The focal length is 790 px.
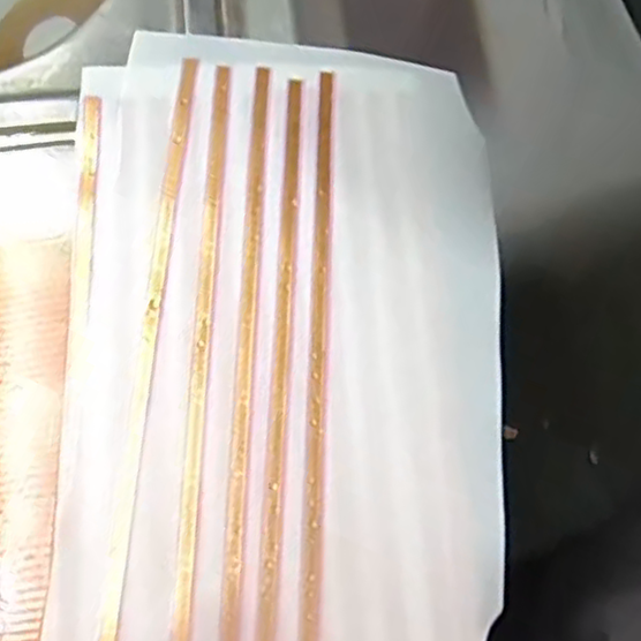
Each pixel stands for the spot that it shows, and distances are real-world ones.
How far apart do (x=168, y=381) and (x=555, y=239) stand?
872 millimetres

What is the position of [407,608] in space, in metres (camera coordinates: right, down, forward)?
(0.029, 0.098, 0.280)

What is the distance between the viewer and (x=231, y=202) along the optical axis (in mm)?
311

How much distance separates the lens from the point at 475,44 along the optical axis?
918 millimetres

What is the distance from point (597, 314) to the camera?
1.112m

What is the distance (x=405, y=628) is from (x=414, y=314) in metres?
0.111

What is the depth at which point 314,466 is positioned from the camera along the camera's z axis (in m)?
0.289

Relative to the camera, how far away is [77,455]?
0.938 ft

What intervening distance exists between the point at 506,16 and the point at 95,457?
781 millimetres

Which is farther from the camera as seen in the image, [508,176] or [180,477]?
[508,176]

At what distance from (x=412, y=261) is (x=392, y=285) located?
1.3 centimetres

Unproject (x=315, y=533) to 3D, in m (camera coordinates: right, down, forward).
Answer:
(-0.002, 0.074, 0.282)

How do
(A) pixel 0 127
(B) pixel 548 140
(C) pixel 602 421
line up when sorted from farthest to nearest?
(C) pixel 602 421, (B) pixel 548 140, (A) pixel 0 127

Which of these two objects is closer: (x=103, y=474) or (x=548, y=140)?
(x=103, y=474)

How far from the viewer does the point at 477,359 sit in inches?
12.05

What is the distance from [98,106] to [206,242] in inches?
3.13

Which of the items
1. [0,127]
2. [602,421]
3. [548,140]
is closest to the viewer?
[0,127]

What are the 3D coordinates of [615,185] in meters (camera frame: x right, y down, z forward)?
(0.364, -0.171, 1.022)

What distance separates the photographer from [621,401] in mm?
1129

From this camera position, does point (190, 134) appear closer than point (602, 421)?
Yes

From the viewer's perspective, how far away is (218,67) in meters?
0.328

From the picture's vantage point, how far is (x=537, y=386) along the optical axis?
1.120m

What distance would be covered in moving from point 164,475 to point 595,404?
947mm
